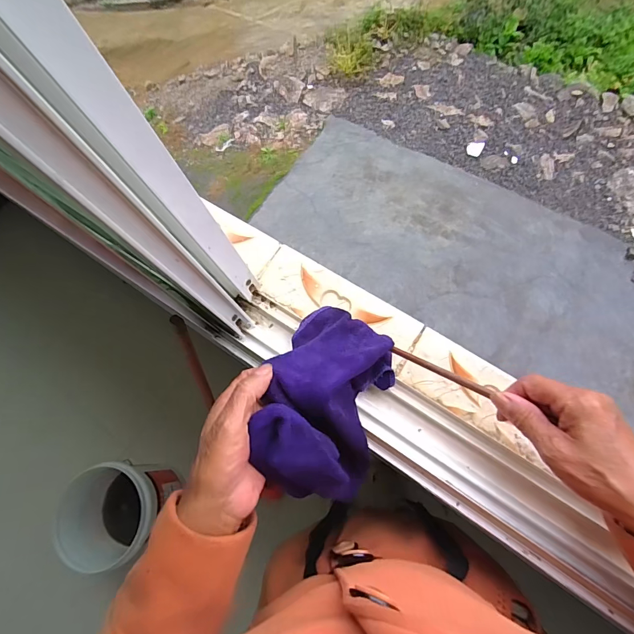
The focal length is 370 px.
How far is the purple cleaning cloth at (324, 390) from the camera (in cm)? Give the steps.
Edge pixels: (348, 312), (290, 495)
Physical size: about 17.4 cm
Size in the image = sqrt((348 - 290)^2 + (495 - 312)^2) = 192 px
Depth = focal length * physical size / size in the image = 370 * 17.4 / 192 = 33.5 cm
